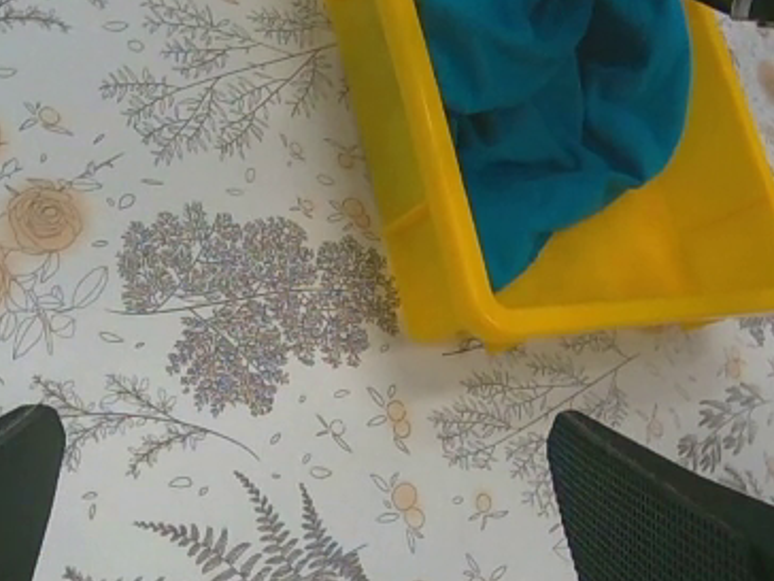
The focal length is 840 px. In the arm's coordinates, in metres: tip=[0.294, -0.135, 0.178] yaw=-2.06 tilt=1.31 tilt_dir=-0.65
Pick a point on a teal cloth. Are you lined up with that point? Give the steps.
Teal cloth: at (562, 56)
Going straight down, the gripper lands at: (63, 538)
Gap right in the picture ≈ 0.187 m
Gap up in the picture ≈ 0.224 m
Picture right, in the arm's axes = (cos(yaw), sin(yaw)) = (cos(-2.06), sin(-2.06)) = (-0.470, -0.883)
Picture up, in the arm's axes = (-sin(yaw), cos(yaw)) = (0.883, -0.470)
Move = gap right * picture right + gap up * picture up = 0.187 * (-0.470, -0.883) + 0.224 * (0.883, -0.470) = (0.110, -0.270) m
Target = tip + move = (0.294, -0.135) + (0.110, -0.270) = (0.404, -0.405) m
Distance to move = sqrt(0.110^2 + (-0.270)^2) = 0.292 m
Lined up (within 0.02 m)? 0.292 >= 0.02, so no
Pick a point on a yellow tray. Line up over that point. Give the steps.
Yellow tray: at (698, 247)
Going straight down, the gripper lands at: (63, 538)
Gap right in the picture ≈ 0.343 m
Gap up in the picture ≈ 0.188 m
Picture right, in the arm's axes = (cos(yaw), sin(yaw)) = (cos(-2.06), sin(-2.06)) = (-0.470, -0.883)
Picture up, in the arm's axes = (-sin(yaw), cos(yaw)) = (0.883, -0.470)
Move = gap right * picture right + gap up * picture up = 0.343 * (-0.470, -0.883) + 0.188 * (0.883, -0.470) = (0.005, -0.391) m
Target = tip + move = (0.294, -0.135) + (0.005, -0.391) = (0.299, -0.526) m
Distance to move = sqrt(0.005^2 + (-0.391)^2) = 0.391 m
Lined up to begin with (within 0.02 m)? 0.391 >= 0.02, so no
